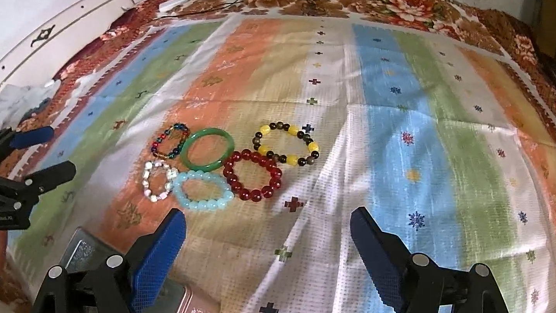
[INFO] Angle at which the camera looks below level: 51°
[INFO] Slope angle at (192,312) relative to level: 86°
